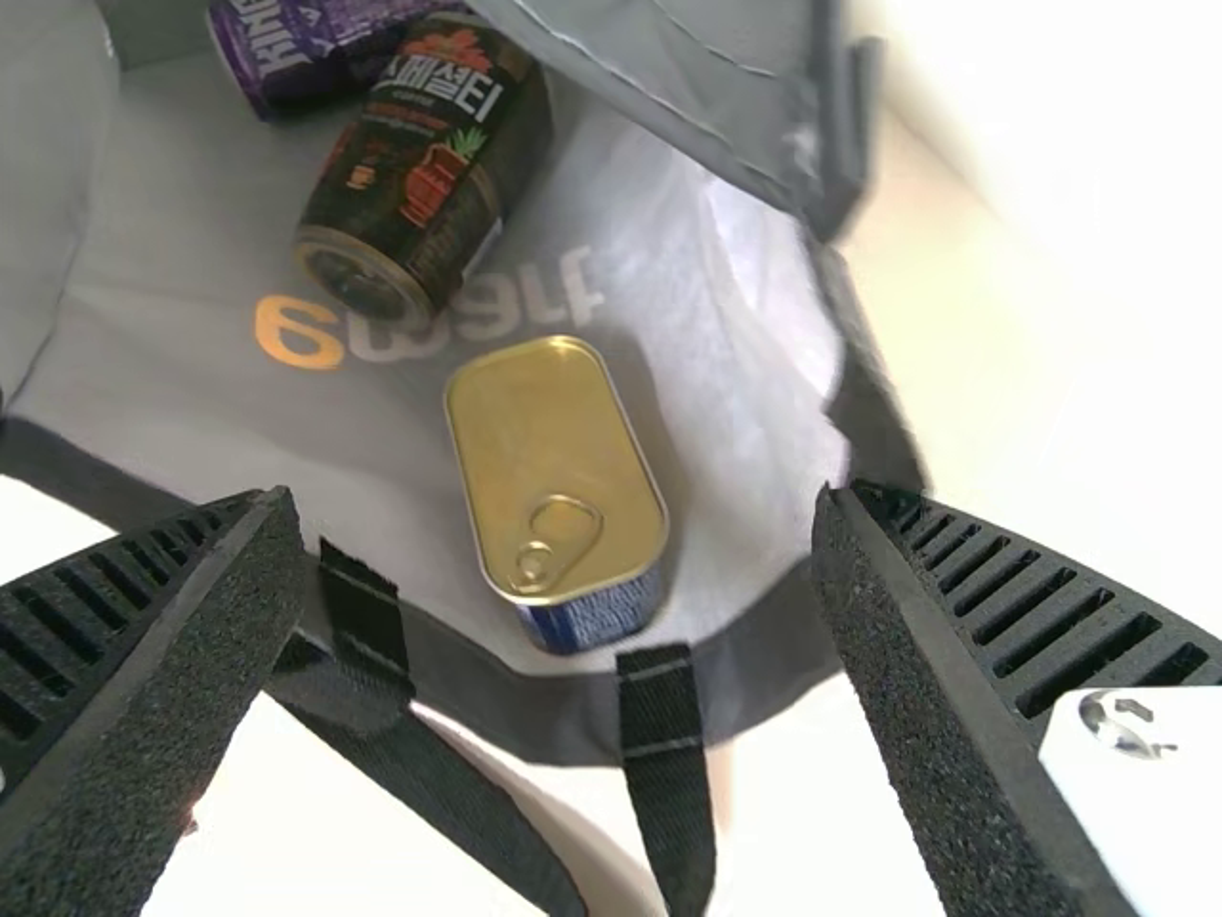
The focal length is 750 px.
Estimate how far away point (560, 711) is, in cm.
23.6
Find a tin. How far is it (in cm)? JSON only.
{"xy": [545, 430], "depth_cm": 24.2}
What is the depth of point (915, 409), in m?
0.293
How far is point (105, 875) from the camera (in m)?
0.065
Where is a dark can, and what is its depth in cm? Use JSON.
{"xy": [424, 172], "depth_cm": 28.6}
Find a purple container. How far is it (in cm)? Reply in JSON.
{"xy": [316, 39], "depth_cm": 35.1}
